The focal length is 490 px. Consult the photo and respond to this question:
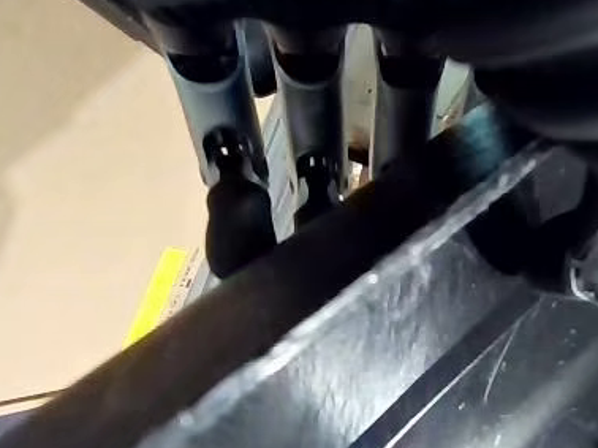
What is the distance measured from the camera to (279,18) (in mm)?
86

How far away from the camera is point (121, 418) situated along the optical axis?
8.2cm

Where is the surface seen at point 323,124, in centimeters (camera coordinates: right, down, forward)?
(0.7, -2.6, 13.9)

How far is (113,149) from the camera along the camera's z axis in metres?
0.35

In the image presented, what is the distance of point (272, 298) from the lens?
8.5 centimetres

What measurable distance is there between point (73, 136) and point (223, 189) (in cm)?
22.7

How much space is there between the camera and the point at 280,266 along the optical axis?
0.09 meters

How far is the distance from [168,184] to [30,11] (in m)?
0.15

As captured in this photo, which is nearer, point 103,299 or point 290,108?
point 290,108

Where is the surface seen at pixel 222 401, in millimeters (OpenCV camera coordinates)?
(-14, 31, 85)

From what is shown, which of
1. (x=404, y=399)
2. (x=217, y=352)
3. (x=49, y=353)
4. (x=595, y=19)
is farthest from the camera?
(x=49, y=353)

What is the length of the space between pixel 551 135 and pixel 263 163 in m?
0.08

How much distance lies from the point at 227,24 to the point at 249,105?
32 millimetres

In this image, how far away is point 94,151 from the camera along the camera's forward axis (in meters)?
0.33

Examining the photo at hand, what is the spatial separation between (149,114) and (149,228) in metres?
0.09

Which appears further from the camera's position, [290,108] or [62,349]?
[62,349]

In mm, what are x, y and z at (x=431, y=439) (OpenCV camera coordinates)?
(39, 64, 135)

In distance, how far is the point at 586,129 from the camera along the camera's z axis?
0.06 meters

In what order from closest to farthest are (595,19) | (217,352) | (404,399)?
(595,19)
(217,352)
(404,399)

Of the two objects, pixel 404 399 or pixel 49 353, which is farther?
pixel 49 353

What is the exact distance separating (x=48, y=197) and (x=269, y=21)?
0.891 ft

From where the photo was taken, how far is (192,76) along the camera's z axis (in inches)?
4.52

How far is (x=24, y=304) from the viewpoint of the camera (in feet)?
1.09
